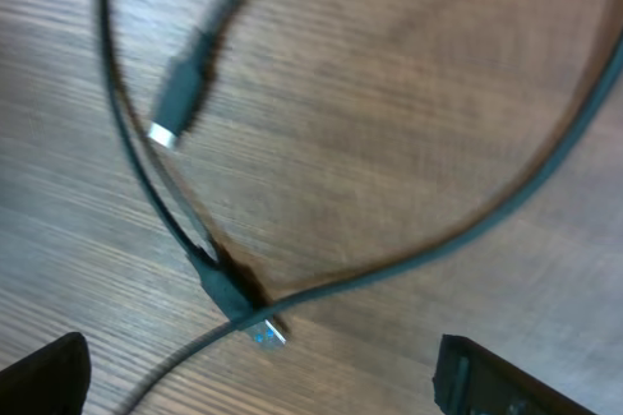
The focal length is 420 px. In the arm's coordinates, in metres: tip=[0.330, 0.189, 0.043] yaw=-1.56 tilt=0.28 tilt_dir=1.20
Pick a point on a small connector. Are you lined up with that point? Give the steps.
Small connector: at (231, 286)
Going straight down, the gripper lands at: (310, 254)
Gap right in the picture ~ -0.028 m
Gap up in the picture ~ -0.017 m
Picture right, in the arm's axes = (cos(yaw), sin(yaw)) = (cos(-1.56), sin(-1.56)) = (0.011, -1.000)
Picture up, in the arm's axes = (-sin(yaw), cos(yaw)) = (1.000, 0.011)
Move = gap right * picture right + gap up * picture up = -0.028 * (0.011, -1.000) + (-0.017) * (1.000, 0.011) = (-0.017, 0.028) m
Target = tip + move = (0.330, 0.189) + (-0.017, 0.028) = (0.313, 0.217) m
Length of the move = sqrt((-0.017)**2 + 0.028**2) = 0.033 m
Lined up (within 0.02 m)? 0.033 >= 0.02, so no
